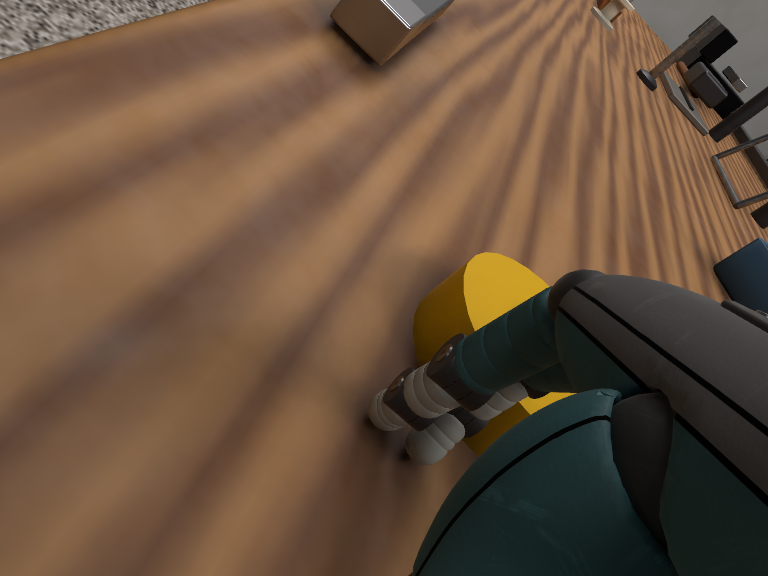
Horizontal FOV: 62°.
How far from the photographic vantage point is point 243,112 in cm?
22.7

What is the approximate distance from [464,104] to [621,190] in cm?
22.0

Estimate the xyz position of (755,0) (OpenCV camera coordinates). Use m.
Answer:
(2.703, -2.092, 4.616)

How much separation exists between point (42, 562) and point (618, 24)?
1.74m

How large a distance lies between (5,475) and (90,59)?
0.13m

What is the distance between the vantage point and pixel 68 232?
0.15 m

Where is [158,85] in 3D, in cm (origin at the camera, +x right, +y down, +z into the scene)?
(-7.2, -6.5, 20.4)

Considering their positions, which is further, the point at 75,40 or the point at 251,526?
the point at 75,40

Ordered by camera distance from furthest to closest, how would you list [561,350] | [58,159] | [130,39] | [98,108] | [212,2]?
[212,2] > [130,39] > [98,108] > [58,159] > [561,350]

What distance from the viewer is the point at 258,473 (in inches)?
5.72

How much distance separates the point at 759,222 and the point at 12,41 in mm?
1536

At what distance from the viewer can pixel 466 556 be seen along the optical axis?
3.08 inches

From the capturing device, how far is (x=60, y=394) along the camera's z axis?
0.13 m

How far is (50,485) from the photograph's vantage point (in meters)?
0.12

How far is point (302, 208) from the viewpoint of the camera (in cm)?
21.7

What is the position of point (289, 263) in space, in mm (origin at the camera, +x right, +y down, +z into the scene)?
(-29, -8, 196)

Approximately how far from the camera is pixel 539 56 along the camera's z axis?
0.66 m

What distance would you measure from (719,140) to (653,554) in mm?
1642

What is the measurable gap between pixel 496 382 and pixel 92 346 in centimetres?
8.7

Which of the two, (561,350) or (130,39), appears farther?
(130,39)

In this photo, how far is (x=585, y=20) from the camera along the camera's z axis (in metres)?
1.13

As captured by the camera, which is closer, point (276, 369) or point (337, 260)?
point (276, 369)

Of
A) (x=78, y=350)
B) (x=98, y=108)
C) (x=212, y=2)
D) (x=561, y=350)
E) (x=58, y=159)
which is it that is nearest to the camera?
(x=561, y=350)
